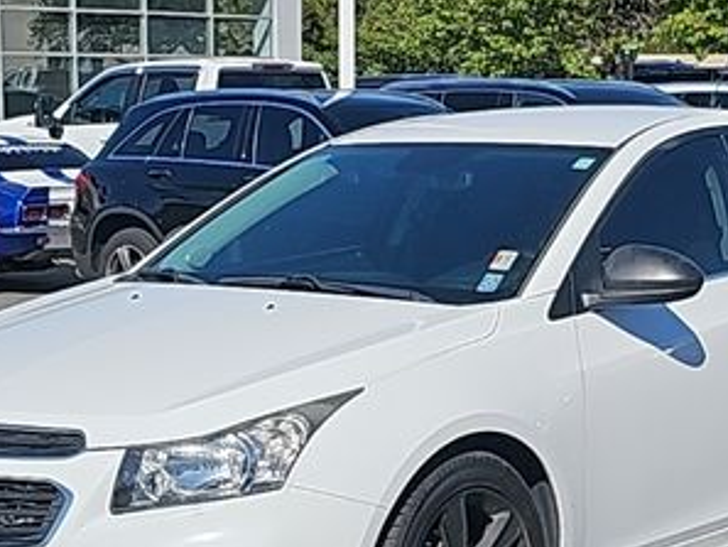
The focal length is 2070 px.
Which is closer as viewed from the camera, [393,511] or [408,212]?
[393,511]

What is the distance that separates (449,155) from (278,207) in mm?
660

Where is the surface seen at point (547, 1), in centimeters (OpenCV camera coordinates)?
(332, -491, 3759)

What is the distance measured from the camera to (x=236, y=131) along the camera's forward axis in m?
15.5

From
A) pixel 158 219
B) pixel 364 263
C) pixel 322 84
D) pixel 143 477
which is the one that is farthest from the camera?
pixel 322 84

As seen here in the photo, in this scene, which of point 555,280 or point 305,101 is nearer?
point 555,280

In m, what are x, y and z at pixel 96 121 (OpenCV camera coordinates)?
(-2.91, -1.65, 22.88)

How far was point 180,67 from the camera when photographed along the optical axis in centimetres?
2270

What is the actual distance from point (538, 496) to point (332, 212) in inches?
57.9

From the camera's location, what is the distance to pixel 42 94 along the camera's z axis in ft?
108

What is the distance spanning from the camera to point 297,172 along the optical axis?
758 cm

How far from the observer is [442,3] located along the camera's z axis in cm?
4035

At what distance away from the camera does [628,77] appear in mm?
35588

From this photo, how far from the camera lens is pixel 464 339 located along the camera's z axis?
5.91 m

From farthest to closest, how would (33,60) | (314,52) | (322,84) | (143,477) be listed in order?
(314,52) > (33,60) > (322,84) > (143,477)

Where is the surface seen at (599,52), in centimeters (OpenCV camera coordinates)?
(437, -409, 3857)

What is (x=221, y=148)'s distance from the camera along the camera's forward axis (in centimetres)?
1554

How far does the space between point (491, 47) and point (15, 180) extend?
2186 cm

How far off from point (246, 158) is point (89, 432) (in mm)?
9890

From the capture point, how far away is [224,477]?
5429mm

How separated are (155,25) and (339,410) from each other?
29.3m

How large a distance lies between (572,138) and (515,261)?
742 mm

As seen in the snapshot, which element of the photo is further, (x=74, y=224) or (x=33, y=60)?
(x=33, y=60)
